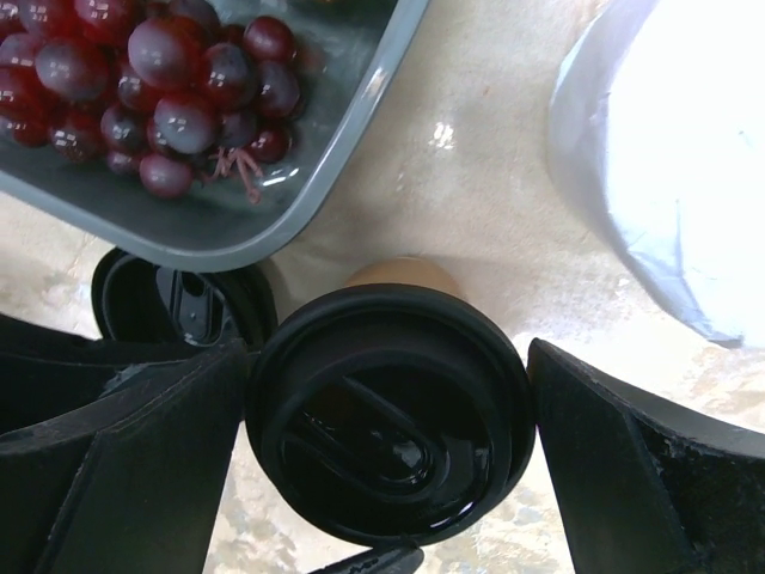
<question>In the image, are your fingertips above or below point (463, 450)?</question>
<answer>In the image, the fingertips are above point (463, 450).</answer>
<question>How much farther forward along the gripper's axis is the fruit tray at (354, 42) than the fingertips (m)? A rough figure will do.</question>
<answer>0.13 metres forward.</answer>
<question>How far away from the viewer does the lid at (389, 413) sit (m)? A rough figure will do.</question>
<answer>Somewhere near 0.13 metres.</answer>
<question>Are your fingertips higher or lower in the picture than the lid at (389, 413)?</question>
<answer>In the picture, the fingertips appear higher than the lid at (389, 413).</answer>
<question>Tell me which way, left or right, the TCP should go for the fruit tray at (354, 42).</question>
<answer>Should be left.</answer>
